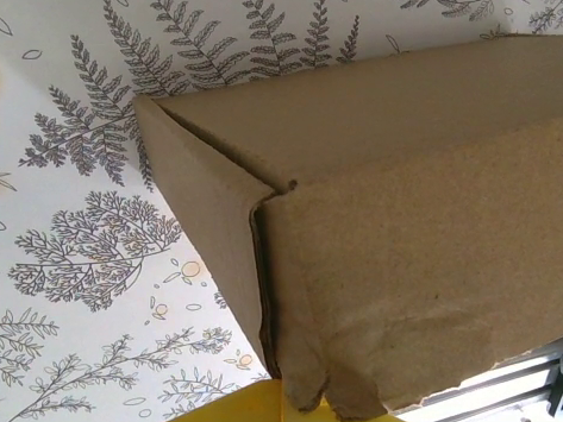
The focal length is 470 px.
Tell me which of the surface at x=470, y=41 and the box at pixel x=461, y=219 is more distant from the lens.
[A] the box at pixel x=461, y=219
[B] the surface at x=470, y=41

B

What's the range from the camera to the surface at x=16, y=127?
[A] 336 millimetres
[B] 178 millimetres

B

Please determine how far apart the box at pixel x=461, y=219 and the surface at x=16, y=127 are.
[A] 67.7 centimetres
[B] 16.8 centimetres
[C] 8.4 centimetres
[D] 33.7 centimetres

B

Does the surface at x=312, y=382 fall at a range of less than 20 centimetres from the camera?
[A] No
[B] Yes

B

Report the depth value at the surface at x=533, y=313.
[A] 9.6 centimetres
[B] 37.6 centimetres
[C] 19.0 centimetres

A

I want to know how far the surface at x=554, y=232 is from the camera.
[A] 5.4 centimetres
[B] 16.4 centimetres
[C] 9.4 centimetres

C

